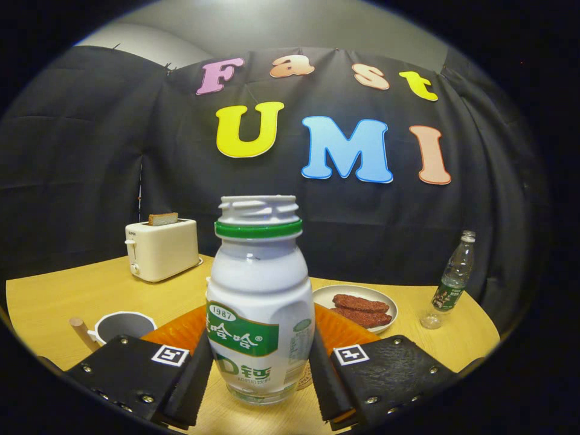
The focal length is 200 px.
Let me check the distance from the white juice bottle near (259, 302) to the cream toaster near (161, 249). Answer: 467 mm.
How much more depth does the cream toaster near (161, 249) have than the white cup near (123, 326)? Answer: 295 mm.
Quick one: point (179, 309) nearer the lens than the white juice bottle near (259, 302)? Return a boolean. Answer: False
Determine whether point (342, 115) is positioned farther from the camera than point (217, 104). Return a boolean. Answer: False
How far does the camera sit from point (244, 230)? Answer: 74 mm.
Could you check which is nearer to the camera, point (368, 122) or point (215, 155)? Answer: Point (368, 122).
